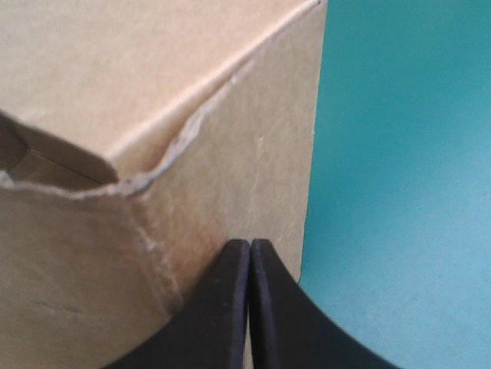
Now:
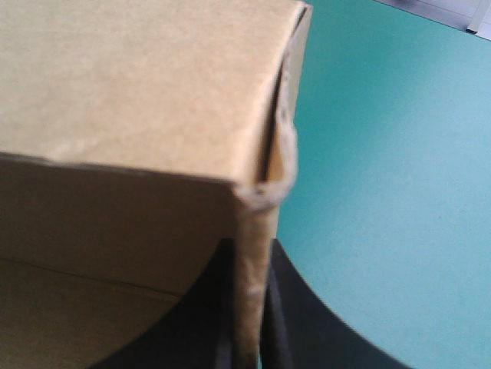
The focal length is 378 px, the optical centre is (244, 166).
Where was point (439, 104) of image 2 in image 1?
out of view
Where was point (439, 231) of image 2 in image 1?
[475, 201]
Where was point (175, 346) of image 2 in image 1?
on the gripper
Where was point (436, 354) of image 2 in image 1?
[438, 319]
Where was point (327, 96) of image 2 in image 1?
[382, 52]
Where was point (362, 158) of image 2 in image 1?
[406, 120]
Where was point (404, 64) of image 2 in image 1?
[482, 15]
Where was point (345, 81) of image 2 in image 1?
[407, 36]
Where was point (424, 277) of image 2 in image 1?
[445, 245]
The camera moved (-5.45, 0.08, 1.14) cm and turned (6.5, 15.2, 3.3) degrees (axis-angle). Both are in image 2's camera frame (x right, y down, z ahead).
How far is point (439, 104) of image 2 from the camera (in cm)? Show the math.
Same point in image 1: out of view, so can't triangulate
Depth ≈ 35.0 cm
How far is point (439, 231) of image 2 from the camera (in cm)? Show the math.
Same point in image 1: (475, 201)
Lens distortion: small
Corrected for the turn = (475, 201) rotated by (-6.5, -15.2, -3.3) degrees = (359, 229)
Shift in x = 359 - 439 = -80 px
Pixels from centre = 359 - 244 = 115 px
Depth = (focal length × move right - pixels from centre × move ahead) / shift = (378 × (-5.45) - 115 × 1.14) / (-80) = (-2060.1 - 131.1) / (-80) = -2191.2 / (-80) = 27.4 cm
